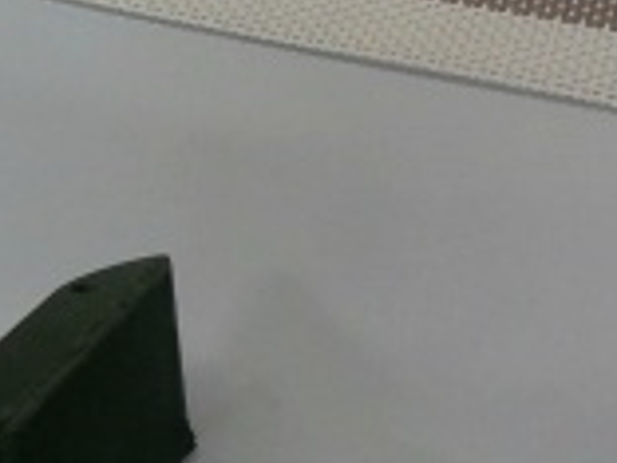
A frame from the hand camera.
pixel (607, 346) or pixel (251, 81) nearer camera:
pixel (607, 346)
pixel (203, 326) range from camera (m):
0.122
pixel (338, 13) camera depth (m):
0.142
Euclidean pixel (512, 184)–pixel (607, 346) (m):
0.029
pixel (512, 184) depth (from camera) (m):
0.128
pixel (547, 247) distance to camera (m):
0.120
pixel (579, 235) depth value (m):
0.121
